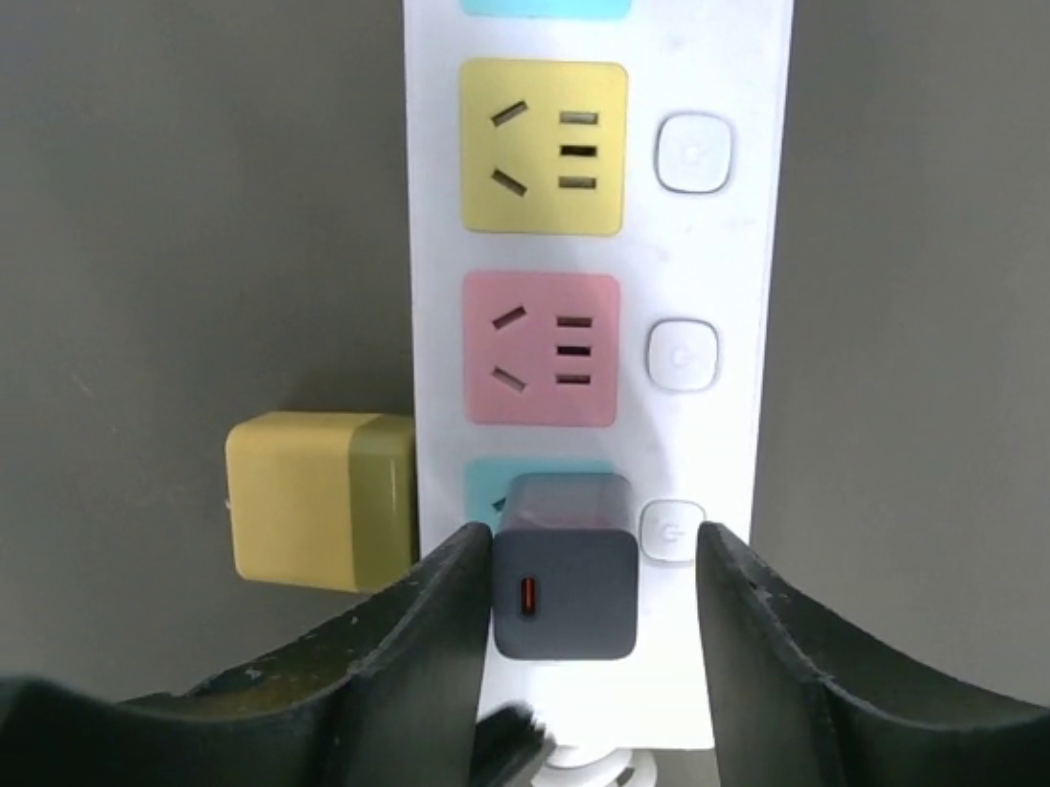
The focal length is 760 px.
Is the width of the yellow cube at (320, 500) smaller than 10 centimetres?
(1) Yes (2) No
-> (1) Yes
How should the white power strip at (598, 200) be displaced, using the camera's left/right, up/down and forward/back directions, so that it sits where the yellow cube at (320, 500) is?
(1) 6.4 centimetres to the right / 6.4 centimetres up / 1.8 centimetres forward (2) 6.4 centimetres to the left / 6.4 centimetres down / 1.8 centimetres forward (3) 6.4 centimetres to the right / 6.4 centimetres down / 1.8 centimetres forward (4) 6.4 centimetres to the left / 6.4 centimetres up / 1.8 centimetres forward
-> (2) 6.4 centimetres to the left / 6.4 centimetres down / 1.8 centimetres forward
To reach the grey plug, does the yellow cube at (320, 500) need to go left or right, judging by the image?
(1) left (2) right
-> (2) right
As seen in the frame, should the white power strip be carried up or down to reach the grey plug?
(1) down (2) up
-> (1) down
